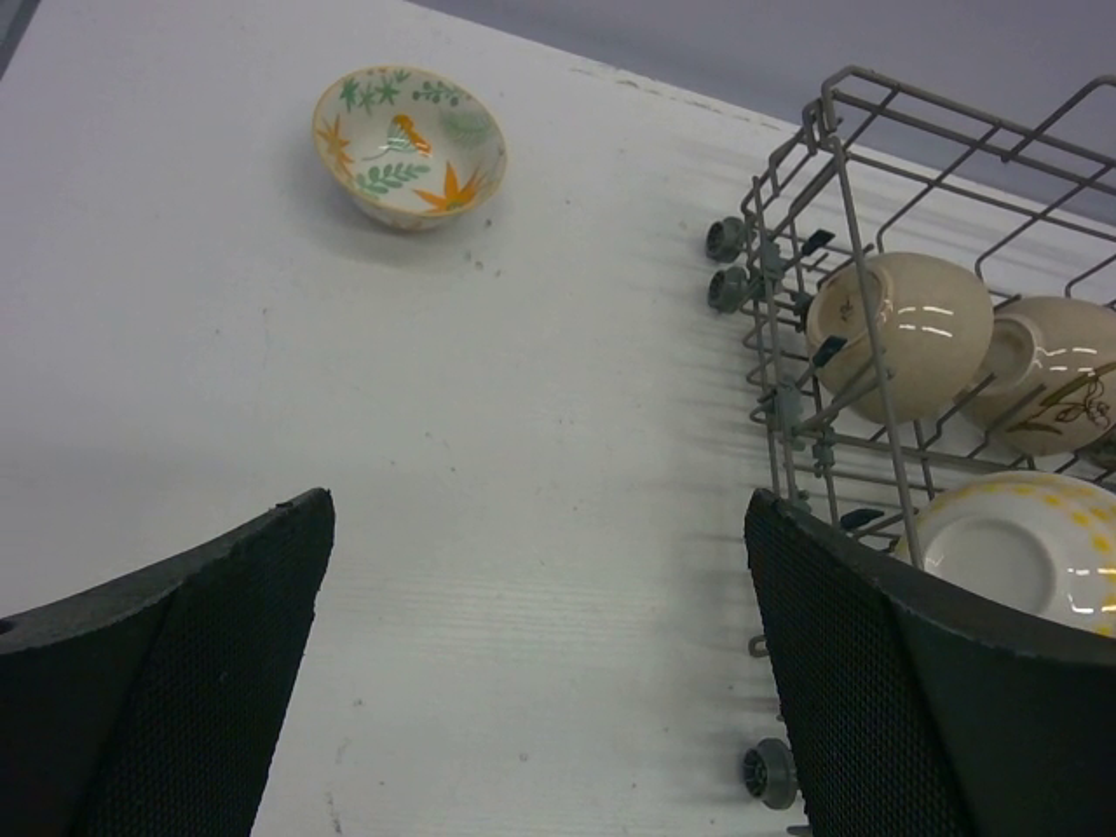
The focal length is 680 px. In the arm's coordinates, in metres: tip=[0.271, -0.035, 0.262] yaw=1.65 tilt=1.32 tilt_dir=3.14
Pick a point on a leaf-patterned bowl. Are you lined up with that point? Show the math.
Leaf-patterned bowl: at (412, 147)
Going straight down, the gripper lands at: (406, 669)
Offset right in the picture ~ -0.035 m
Offset up in the picture ~ 0.344 m
Picture right, in the arm's axes = (cos(yaw), sin(yaw)) = (cos(1.65), sin(1.65)) = (-0.079, 0.997)
Picture up, in the arm's axes = (-sin(yaw), cos(yaw)) = (-0.997, -0.079)
Move = offset right * picture right + offset up * picture up = -0.035 * (-0.079, 0.997) + 0.344 * (-0.997, -0.079) = (-0.340, -0.062) m
Target = tip + move = (0.271, -0.035) + (-0.340, -0.062) = (-0.069, -0.097) m
Length of the move = sqrt((-0.340)**2 + (-0.062)**2) = 0.346 m
Lined up (within 0.02 m)? 0.346 >= 0.02, so no
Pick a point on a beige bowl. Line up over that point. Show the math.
Beige bowl: at (932, 306)
Going straight down, the gripper lands at: (406, 669)
Offset right in the picture ~ 0.274 m
Offset up in the picture ~ 0.199 m
Picture right, in the arm's axes = (cos(yaw), sin(yaw)) = (cos(1.65), sin(1.65)) = (-0.079, 0.997)
Picture up, in the arm's axes = (-sin(yaw), cos(yaw)) = (-0.997, -0.079)
Move = offset right * picture right + offset up * picture up = 0.274 * (-0.079, 0.997) + 0.199 * (-0.997, -0.079) = (-0.220, 0.257) m
Target = tip + move = (0.271, -0.035) + (-0.220, 0.257) = (0.051, 0.222) m
Length of the move = sqrt((-0.220)**2 + 0.257**2) = 0.338 m
Already lined up (within 0.02 m)? 0.338 >= 0.02, so no
